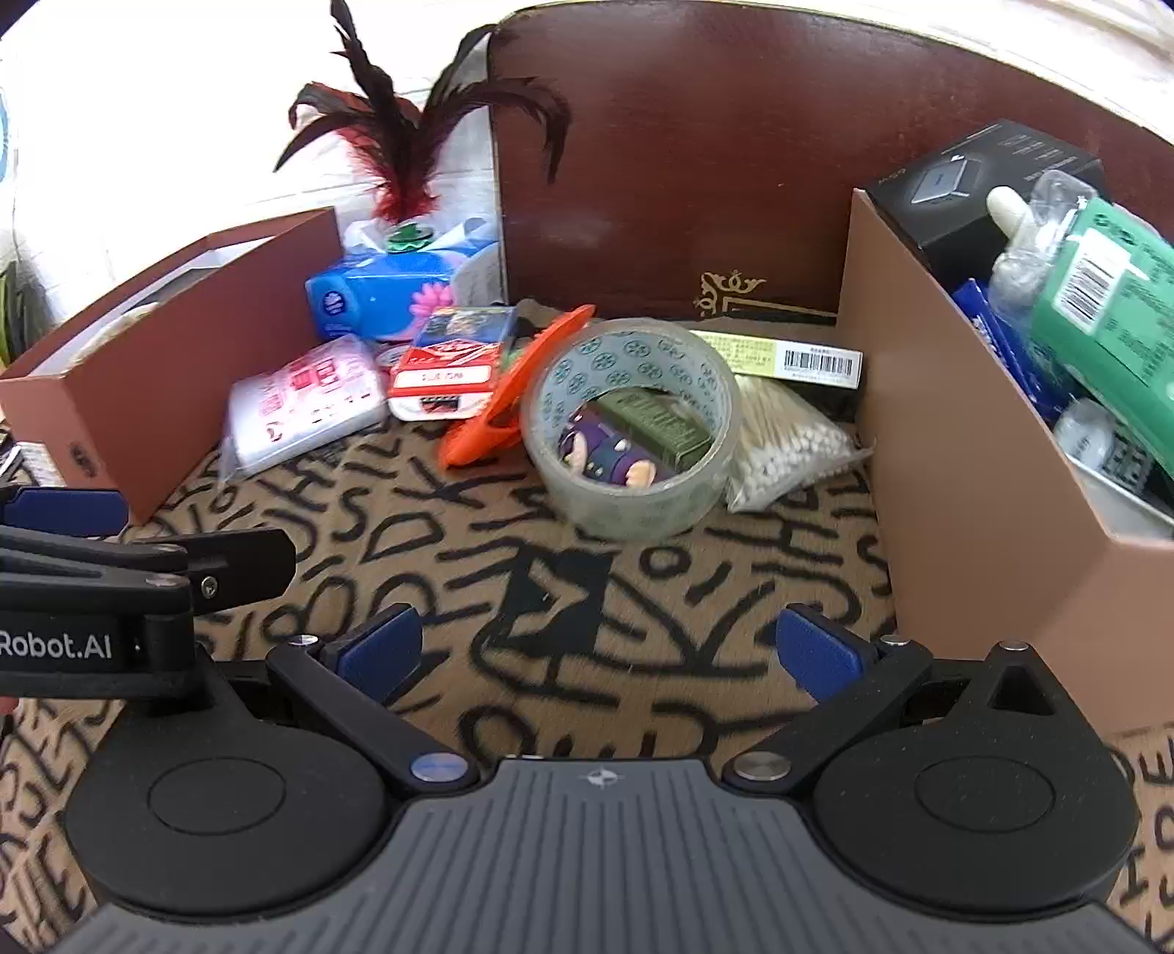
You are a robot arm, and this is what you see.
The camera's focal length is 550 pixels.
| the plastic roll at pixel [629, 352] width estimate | 8.9 centimetres |
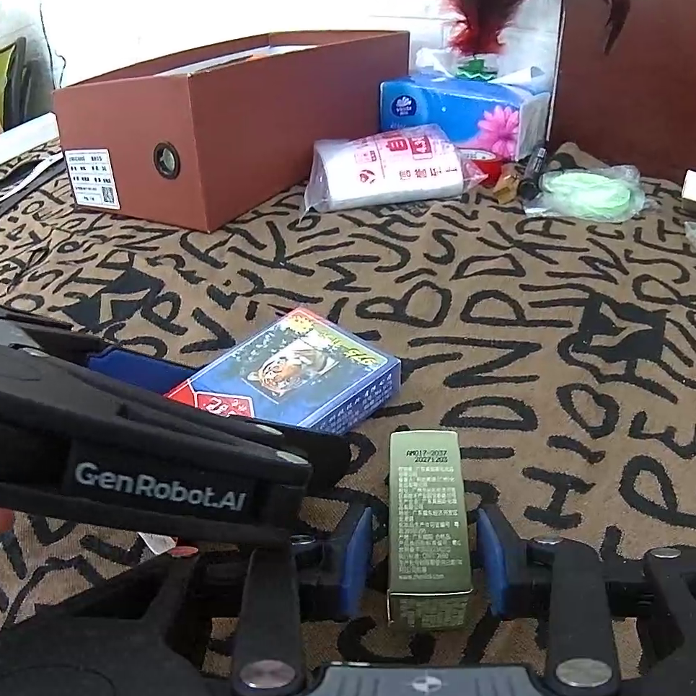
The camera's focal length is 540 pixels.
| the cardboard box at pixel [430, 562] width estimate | 2.0 centimetres |
